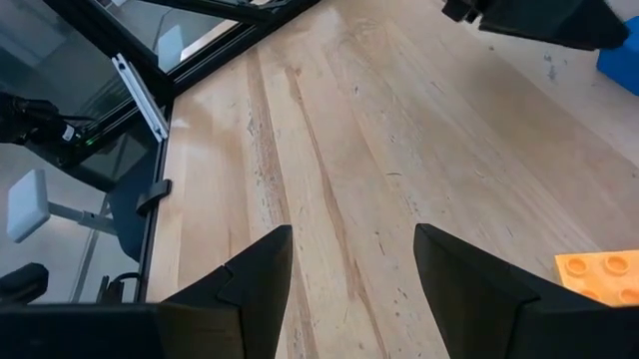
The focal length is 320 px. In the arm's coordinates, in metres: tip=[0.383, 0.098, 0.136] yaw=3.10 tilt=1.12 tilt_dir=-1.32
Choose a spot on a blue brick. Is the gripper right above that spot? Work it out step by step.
Blue brick: pixel (617, 63)
Going straight down, the gripper lands at: (447, 328)
Gap right in the picture ~ 0.152 m
Gap up in the picture ~ 0.145 m
Picture right, in the arm's axes = (cos(yaw), sin(yaw)) = (cos(3.10), sin(3.10)) = (-0.999, 0.042)
Picture up, in the arm's axes = (-sin(yaw), cos(yaw)) = (-0.042, -0.999)
Move = gap right * picture right + gap up * picture up = 0.152 * (-0.999, 0.042) + 0.145 * (-0.042, -0.999) = (-0.158, -0.138) m
Target = tip + move = (0.383, 0.098) + (-0.158, -0.138) = (0.225, -0.040) m
Length of the move = sqrt((-0.158)**2 + (-0.138)**2) = 0.210 m
Lined up (within 0.02 m)? 0.210 >= 0.02, so no
